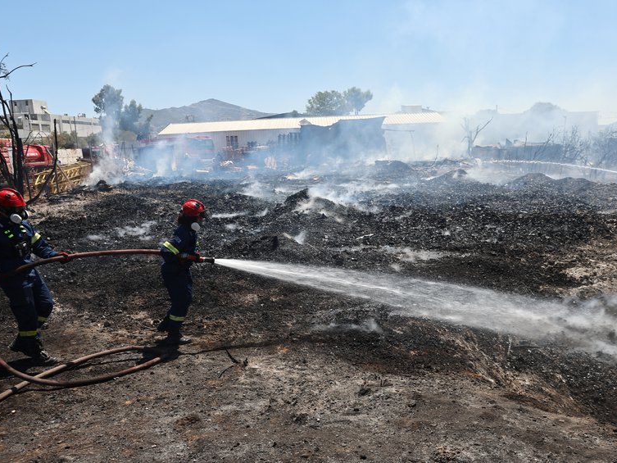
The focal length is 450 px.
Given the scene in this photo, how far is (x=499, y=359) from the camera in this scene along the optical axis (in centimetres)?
509

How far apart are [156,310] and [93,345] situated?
3.89 feet

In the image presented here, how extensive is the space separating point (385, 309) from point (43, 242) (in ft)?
14.4

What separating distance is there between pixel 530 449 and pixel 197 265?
21.1 feet

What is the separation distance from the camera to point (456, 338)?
5.46 metres

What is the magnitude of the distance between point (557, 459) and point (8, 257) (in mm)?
5547

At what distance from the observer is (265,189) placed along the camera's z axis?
21.1m

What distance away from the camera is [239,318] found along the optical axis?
6268mm

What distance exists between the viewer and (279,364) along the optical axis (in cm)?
489

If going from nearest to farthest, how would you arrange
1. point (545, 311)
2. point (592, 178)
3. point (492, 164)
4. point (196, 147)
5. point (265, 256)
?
1. point (545, 311)
2. point (265, 256)
3. point (592, 178)
4. point (492, 164)
5. point (196, 147)

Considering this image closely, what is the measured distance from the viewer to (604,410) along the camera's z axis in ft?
14.0

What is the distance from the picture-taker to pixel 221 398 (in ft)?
13.6

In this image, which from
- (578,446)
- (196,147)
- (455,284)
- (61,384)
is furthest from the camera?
(196,147)

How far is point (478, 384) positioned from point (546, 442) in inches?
48.1

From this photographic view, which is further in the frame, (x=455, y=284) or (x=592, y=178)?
(x=592, y=178)

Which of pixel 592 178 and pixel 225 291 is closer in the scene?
pixel 225 291

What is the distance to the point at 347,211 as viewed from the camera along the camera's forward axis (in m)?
13.2

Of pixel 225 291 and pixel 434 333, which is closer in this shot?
pixel 434 333

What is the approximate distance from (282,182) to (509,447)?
73.1ft

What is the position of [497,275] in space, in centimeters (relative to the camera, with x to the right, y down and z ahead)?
(337, 79, 776)

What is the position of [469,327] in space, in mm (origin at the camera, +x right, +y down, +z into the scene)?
(2107, 1256, 5738)

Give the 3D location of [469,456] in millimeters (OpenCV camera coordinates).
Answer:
(1137, 1593, 3096)

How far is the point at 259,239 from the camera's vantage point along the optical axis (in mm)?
9828
